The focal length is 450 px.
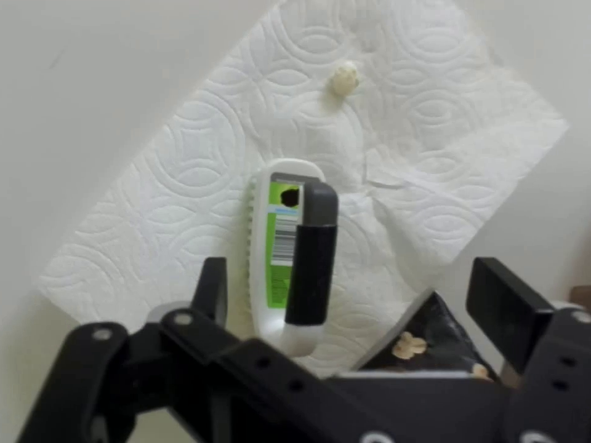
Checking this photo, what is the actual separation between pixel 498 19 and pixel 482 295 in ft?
0.746

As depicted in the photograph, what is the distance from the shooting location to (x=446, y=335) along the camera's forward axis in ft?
0.987

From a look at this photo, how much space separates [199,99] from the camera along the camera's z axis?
249mm

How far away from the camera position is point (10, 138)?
22.4 centimetres

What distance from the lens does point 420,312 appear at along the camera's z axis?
1.015 ft

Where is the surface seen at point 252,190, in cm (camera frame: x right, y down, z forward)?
(-2.5, -1.8, 26.4)

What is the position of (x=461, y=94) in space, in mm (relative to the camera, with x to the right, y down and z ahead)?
(103, -80, 292)

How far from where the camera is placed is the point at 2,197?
226 mm

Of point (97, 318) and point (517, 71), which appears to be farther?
point (517, 71)

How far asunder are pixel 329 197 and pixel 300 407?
0.443 feet

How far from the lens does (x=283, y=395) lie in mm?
82

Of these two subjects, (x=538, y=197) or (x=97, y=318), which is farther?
(x=538, y=197)

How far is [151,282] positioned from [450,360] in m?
0.191

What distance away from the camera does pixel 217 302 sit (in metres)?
0.127

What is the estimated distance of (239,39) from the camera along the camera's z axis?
9.99 inches

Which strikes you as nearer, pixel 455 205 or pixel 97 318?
pixel 97 318

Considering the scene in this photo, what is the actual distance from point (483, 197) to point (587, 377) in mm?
220

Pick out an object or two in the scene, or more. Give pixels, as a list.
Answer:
- brush (280, 246)
